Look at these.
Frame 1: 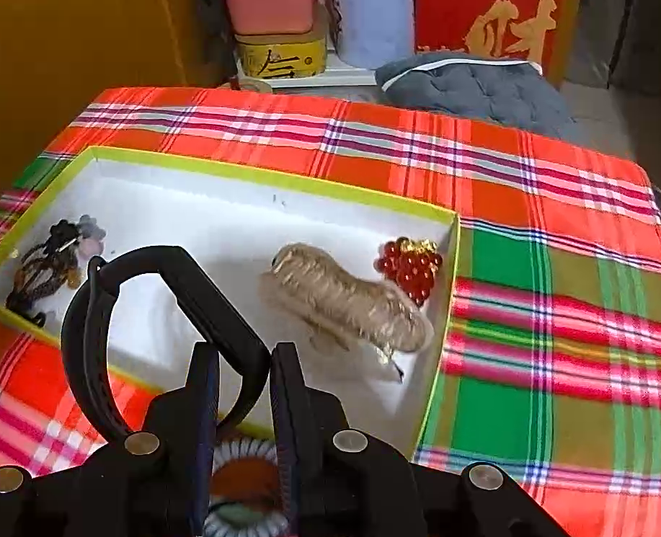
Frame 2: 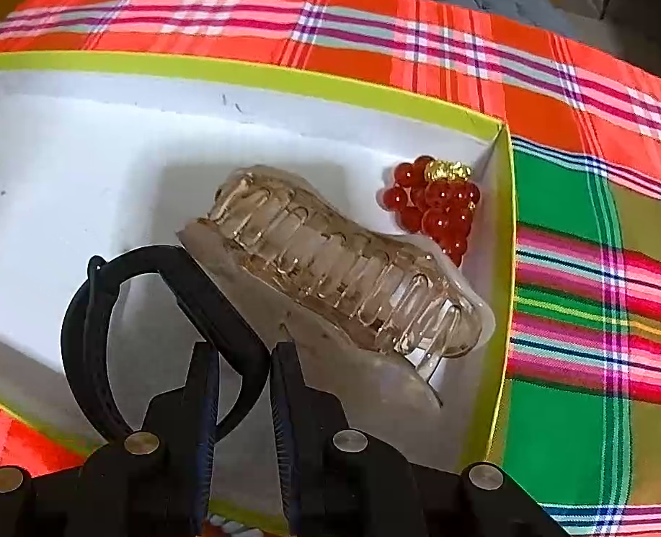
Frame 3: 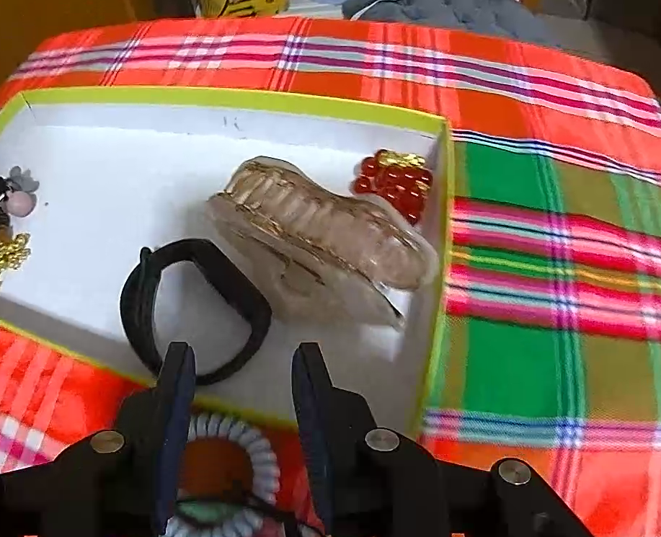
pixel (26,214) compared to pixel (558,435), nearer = pixel (558,435)
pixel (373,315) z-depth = 14.5 centimetres
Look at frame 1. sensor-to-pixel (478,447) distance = 20.6 centimetres
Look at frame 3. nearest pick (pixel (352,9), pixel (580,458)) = pixel (580,458)
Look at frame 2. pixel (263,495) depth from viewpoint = 12.3 centimetres
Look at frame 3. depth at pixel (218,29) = 31.1 centimetres
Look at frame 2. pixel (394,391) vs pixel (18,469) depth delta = 4.2 centimetres
